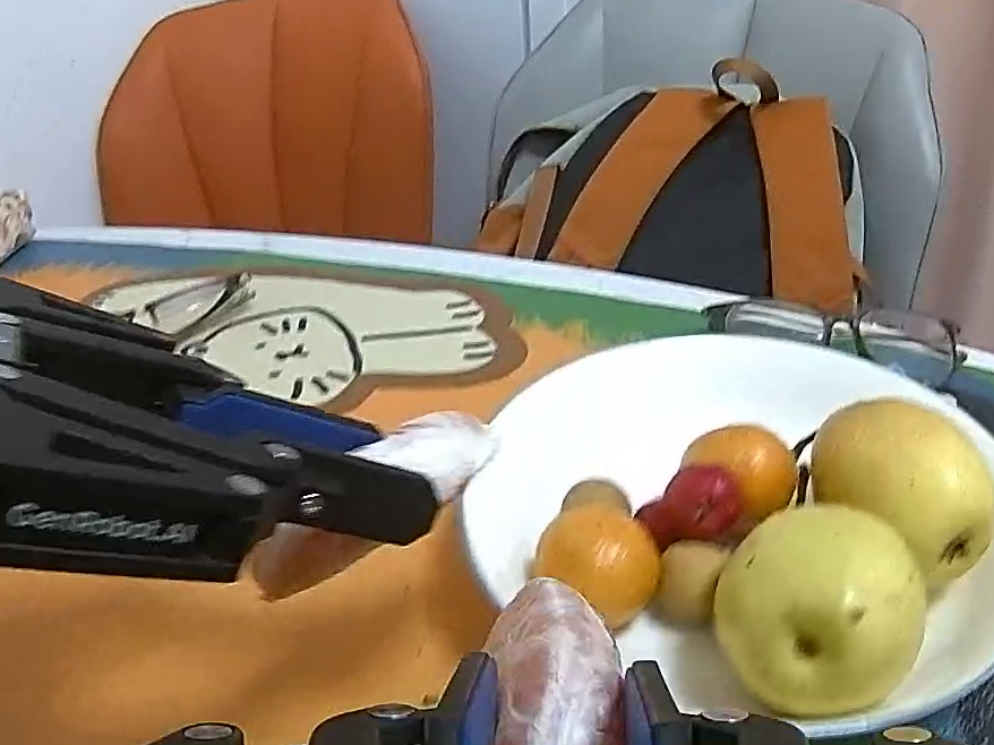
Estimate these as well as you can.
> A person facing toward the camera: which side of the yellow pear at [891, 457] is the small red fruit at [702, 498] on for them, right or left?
right
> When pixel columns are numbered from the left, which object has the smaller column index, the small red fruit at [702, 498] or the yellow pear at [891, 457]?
the small red fruit
